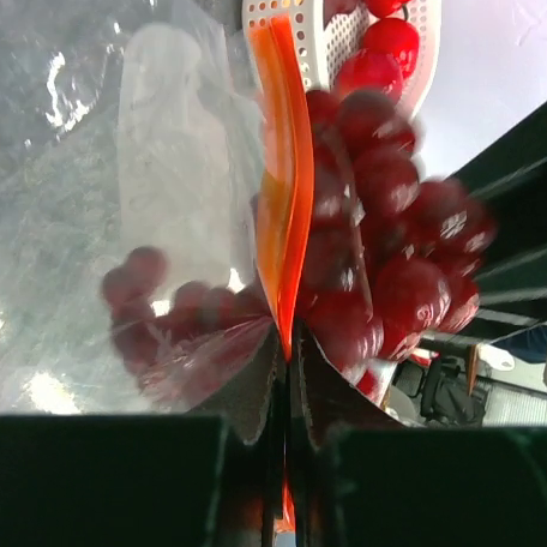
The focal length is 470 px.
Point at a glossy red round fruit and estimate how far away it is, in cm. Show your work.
Position in the image: (386, 174)
Edges: (377, 149), (398, 214)
Span in the image = √((398 − 377)² + (214 − 149)²) = 68 px
True span ≈ 2.2 cm
Depth = focal length × true span ÷ span in the image = 470 × 2.2 ÷ 68 = 15.2 cm
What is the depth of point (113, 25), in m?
0.287
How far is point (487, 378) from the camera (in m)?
3.913
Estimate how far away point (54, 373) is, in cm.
29.4
